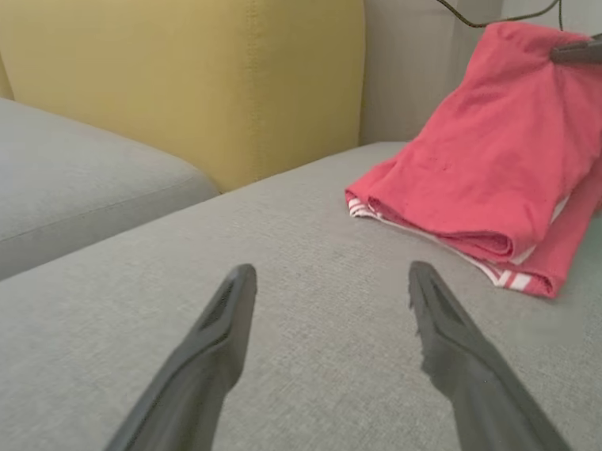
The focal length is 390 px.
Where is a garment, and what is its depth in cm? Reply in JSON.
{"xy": [504, 169], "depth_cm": 29.5}
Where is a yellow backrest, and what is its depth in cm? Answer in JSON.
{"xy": [180, 59], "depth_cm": 60.8}
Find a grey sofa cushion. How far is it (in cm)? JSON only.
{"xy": [299, 415], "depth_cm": 16.5}
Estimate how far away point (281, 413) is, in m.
0.166
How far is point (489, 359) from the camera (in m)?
0.073
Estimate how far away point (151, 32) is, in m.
0.632
